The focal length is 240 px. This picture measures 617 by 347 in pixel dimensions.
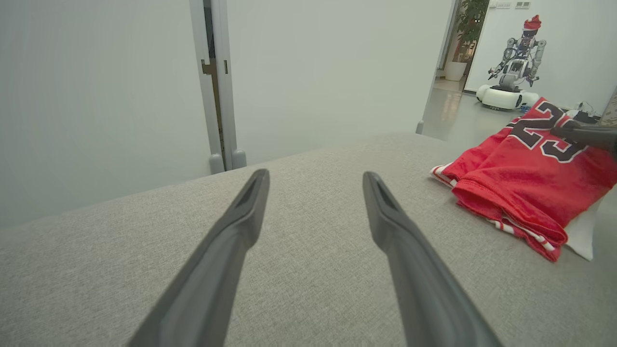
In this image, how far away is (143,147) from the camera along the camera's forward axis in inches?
23.24

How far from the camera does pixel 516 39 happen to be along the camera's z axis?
2.634m

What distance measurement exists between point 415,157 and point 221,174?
0.347m

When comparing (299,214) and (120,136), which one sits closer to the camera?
(299,214)

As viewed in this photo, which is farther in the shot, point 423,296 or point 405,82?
point 405,82

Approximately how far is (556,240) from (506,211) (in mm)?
56

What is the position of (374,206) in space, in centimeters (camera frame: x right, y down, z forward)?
(2.4, 1.5, 8.6)

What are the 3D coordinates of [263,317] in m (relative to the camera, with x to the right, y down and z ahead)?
(-0.032, 0.108, 0.165)

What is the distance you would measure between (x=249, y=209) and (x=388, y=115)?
1.109 m

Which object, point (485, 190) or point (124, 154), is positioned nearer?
point (485, 190)

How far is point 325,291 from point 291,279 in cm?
2.8

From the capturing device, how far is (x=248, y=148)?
77.1 centimetres

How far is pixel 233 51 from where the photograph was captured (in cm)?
63.0

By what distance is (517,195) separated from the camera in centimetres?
28.0

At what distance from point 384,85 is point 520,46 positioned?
2.897 metres

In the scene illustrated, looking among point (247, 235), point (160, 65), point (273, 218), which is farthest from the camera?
point (160, 65)

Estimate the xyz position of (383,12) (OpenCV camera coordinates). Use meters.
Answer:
(0.272, -0.558, 0.842)

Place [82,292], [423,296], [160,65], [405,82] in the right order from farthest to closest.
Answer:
[405,82], [160,65], [82,292], [423,296]

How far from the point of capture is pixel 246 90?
69.0cm

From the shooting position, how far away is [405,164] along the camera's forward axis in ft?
1.346

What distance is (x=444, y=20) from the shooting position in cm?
102.0

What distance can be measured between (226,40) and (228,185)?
1.544 ft

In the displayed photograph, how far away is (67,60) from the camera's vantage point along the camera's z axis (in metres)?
0.448
